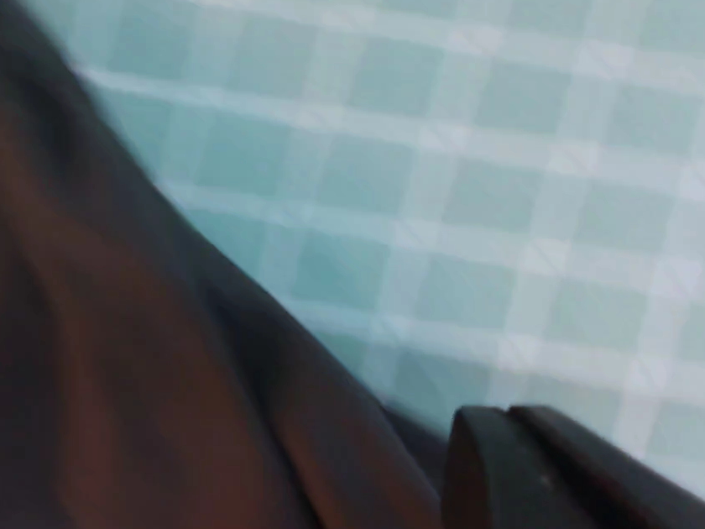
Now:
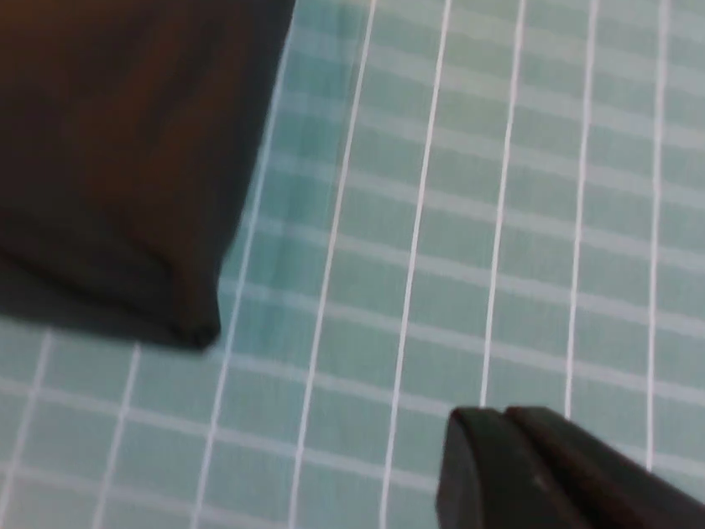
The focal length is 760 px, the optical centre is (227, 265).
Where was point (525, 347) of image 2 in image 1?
out of view
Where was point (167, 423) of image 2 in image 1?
out of view
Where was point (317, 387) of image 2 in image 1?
out of view
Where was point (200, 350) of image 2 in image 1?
out of view
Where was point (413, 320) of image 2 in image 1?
out of view
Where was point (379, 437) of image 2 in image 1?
out of view
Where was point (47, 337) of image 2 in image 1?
out of view
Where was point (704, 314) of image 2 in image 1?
out of view
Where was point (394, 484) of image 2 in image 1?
out of view
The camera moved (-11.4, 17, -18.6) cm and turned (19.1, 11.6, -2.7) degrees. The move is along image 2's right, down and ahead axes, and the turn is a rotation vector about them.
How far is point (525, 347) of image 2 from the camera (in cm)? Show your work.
Same point in image 1: out of view, so can't triangulate
Estimated depth ≈ 41.1 cm
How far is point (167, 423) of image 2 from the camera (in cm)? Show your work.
Same point in image 1: out of view, so can't triangulate
Estimated depth ≈ 39.4 cm
